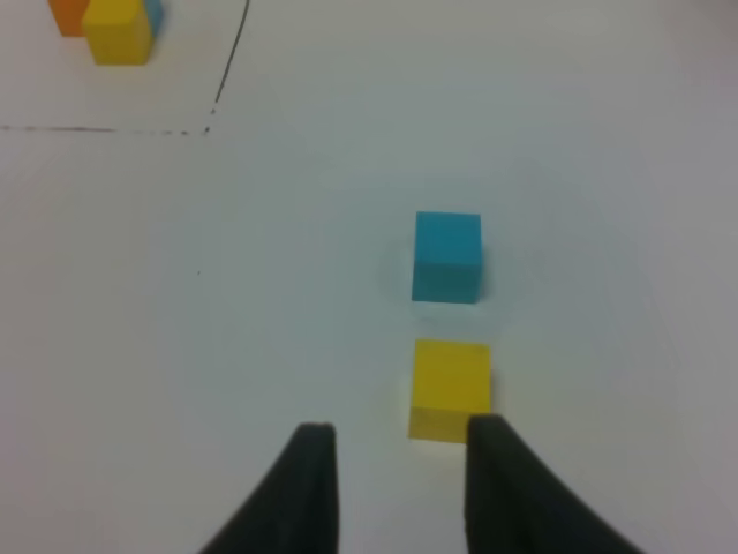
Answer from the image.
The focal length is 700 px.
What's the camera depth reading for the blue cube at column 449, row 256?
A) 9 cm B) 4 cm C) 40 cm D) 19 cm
C)
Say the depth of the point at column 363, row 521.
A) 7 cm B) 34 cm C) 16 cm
B)
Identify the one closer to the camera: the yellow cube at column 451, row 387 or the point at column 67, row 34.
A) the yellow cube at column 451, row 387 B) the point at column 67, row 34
A)
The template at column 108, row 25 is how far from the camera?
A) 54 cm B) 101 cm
A)
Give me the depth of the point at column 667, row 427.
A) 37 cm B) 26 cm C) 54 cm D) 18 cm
A)
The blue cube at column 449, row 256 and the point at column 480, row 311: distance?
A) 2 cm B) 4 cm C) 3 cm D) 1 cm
B)
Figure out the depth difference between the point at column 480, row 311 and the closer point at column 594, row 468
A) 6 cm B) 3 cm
A)
